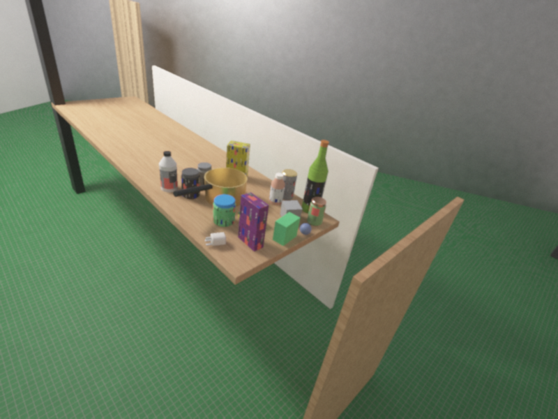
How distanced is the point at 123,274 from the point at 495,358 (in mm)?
1983

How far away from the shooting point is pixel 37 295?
1.564 metres

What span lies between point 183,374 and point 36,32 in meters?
1.957

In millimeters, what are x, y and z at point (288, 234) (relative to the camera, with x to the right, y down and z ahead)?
(33, 86, 1107)

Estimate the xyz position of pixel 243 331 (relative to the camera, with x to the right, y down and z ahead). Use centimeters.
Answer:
(-17.1, 59.0, 154.7)

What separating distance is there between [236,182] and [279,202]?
0.697ft

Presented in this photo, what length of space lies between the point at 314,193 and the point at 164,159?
1.977 feet

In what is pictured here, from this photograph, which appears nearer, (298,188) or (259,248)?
(259,248)

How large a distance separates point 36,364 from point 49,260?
0.652 m

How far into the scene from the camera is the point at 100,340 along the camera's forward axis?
1414mm

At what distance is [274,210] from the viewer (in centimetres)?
130.1

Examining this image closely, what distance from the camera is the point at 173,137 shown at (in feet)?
5.872

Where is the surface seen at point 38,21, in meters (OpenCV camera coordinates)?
(-1.309, -1.024, 1.739)

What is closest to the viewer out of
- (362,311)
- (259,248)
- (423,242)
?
(362,311)

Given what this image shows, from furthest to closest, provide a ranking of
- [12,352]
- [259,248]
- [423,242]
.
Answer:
[12,352] → [259,248] → [423,242]

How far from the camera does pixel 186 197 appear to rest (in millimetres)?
1278

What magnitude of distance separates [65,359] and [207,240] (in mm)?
864

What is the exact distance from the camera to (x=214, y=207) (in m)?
1.131

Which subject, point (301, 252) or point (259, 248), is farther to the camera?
point (301, 252)

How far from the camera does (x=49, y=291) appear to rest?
5.226ft

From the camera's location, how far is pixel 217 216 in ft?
3.727

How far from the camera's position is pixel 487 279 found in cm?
211.3

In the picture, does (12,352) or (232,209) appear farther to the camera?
(12,352)
